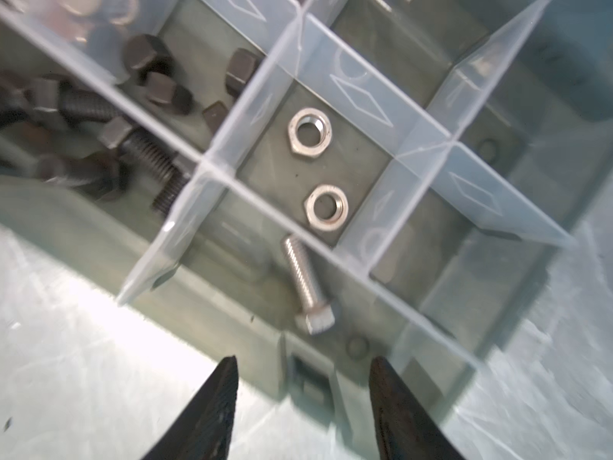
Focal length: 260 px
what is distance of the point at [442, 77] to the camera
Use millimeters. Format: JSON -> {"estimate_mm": 153}
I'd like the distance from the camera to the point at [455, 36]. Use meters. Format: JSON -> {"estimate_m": 0.138}
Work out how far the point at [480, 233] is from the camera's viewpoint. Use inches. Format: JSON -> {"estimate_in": 6.4}
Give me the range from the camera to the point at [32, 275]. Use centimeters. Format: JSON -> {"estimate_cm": 14.6}
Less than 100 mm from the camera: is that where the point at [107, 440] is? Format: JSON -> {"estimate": false}
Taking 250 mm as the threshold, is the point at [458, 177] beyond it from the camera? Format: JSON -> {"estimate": false}
